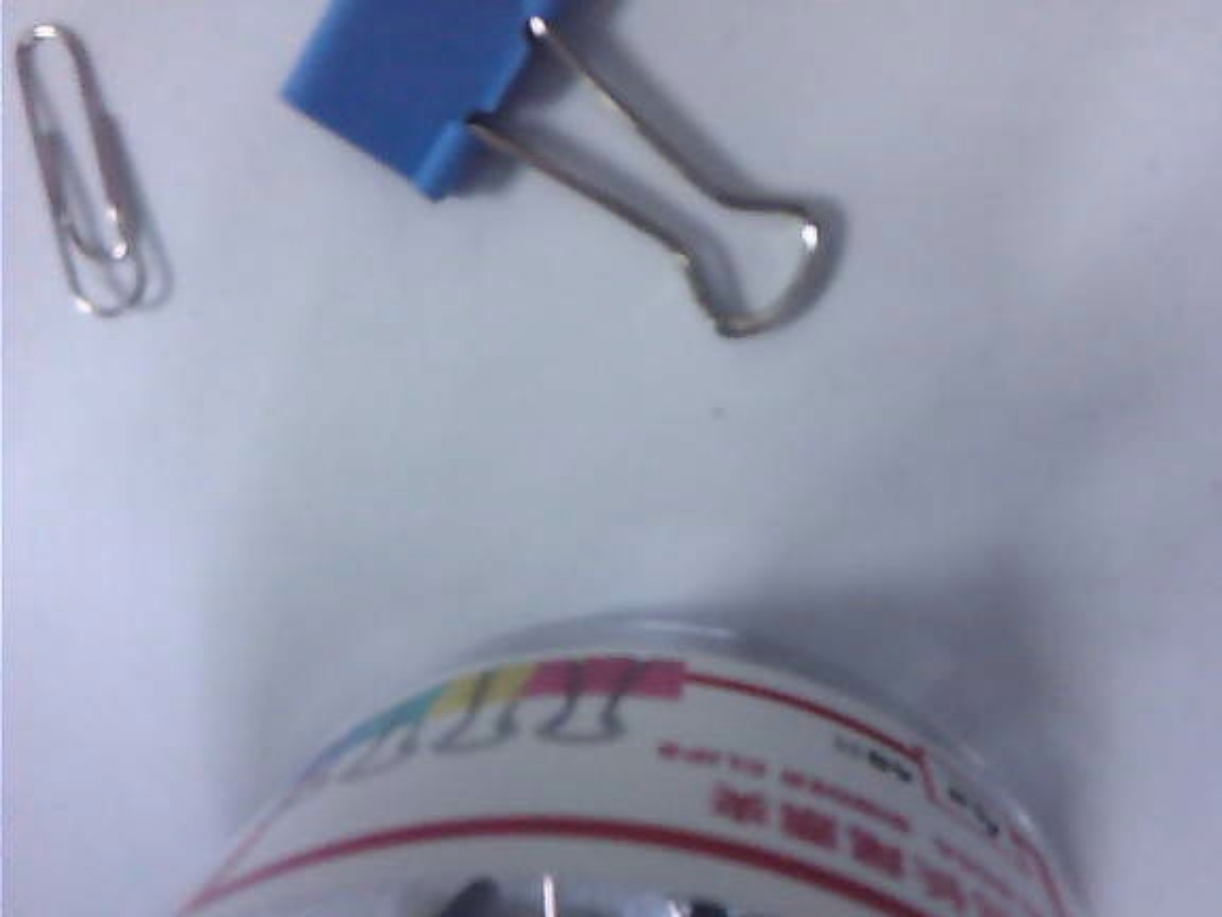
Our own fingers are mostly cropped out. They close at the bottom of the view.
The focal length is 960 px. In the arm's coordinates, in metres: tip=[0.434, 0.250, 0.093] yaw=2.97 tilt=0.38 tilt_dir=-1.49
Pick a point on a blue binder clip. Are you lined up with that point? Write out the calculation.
Blue binder clip: at (408, 79)
Going straight down, the gripper lands at: (600, 882)
Error right in the image ≈ -0.018 m
Error up in the image ≈ 0.075 m
Image right, in the arm's axes = (cos(yaw), sin(yaw)) = (cos(2.97), sin(2.97)) = (-0.985, 0.171)
Image up, in the arm's axes = (-sin(yaw), cos(yaw)) = (-0.171, -0.985)
Move = error right × image right + error up × image up = -0.018 × (-0.985, 0.171) + 0.075 × (-0.171, -0.985) = (0.005, -0.077) m
New position = tip + move = (0.434, 0.250) + (0.005, -0.077) = (0.439, 0.173) m
Length of the move = √(0.005² + (-0.077)²) = 0.077 m
Lined up (within 0.02 m)? 0.077 ≥ 0.02, so no
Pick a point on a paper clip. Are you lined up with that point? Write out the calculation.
Paper clip: at (64, 181)
Going straight down, the gripper lands at: (600, 882)
Error right in the image ≈ -0.057 m
Error up in the image ≈ 0.067 m
Image right, in the arm's axes = (cos(yaw), sin(yaw)) = (cos(2.97), sin(2.97)) = (-0.985, 0.171)
Image up, in the arm's axes = (-sin(yaw), cos(yaw)) = (-0.171, -0.985)
Move = error right × image right + error up × image up = -0.057 × (-0.985, 0.171) + 0.067 × (-0.171, -0.985) = (0.045, -0.076) m
New position = tip + move = (0.434, 0.250) + (0.045, -0.076) = (0.479, 0.174) m
Length of the move = √(0.045² + (-0.076)²) = 0.088 m
Lined up (within 0.02 m)? 0.088 ≥ 0.02, so no
